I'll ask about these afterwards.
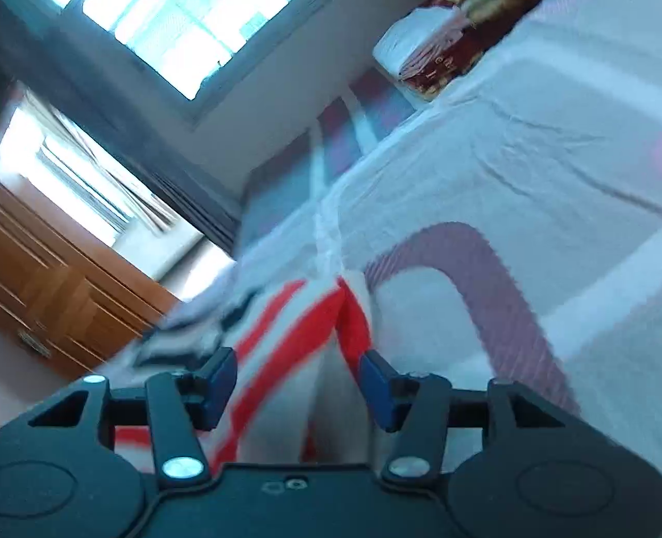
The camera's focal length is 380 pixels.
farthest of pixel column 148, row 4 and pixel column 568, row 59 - Pixel column 148, row 4.
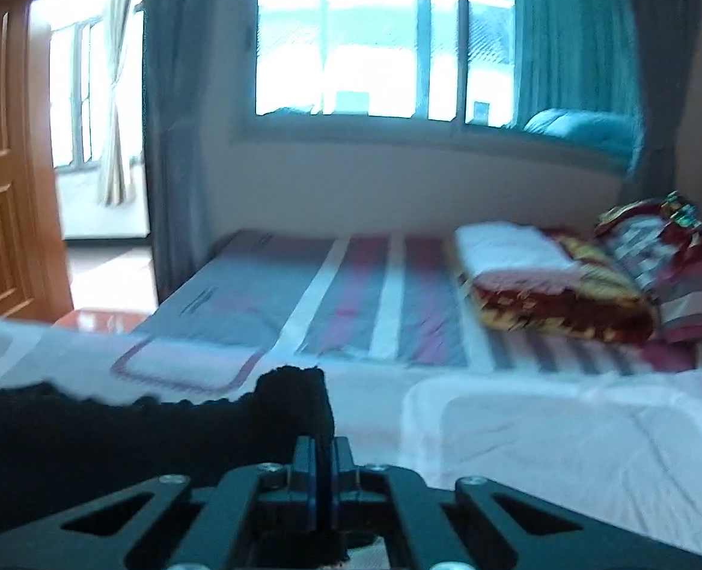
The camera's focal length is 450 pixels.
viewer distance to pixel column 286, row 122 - 1.67 m.
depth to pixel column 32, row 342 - 0.33 m.
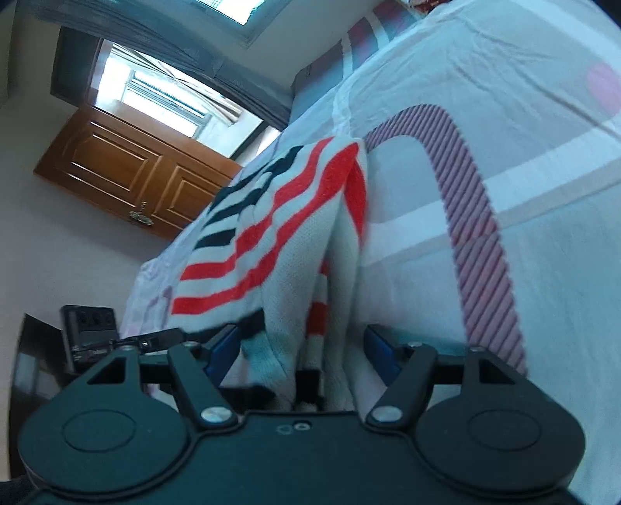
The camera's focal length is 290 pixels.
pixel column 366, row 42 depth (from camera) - 1.01 m.
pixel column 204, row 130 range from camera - 3.31 m.
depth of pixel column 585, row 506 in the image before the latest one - 0.20 m.
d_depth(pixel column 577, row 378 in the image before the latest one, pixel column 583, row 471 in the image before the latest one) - 0.10 m.
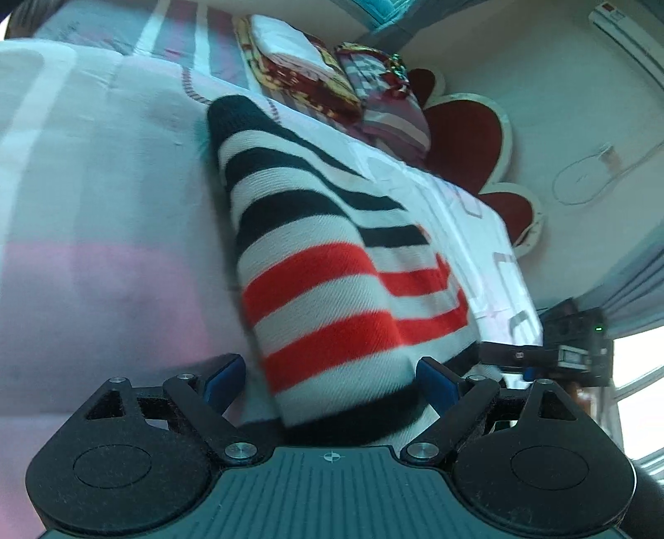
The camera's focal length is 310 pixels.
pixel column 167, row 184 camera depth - 0.16 m.
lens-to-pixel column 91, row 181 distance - 0.12 m.
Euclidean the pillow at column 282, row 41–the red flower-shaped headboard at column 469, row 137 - 1.15 m.
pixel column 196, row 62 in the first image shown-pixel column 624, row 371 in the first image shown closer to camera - Pixel column 624, row 371 in the first image shown.
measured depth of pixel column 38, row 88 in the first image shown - 1.29 m.
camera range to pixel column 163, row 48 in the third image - 1.20 m.
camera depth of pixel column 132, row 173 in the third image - 1.85 m.
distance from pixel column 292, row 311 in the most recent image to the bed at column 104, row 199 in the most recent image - 0.12 m.
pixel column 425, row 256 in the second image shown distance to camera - 1.57 m.
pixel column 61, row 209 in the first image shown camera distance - 2.08 m.
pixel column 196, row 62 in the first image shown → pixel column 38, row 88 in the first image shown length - 0.81 m.
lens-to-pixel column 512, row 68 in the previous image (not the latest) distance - 0.12 m.
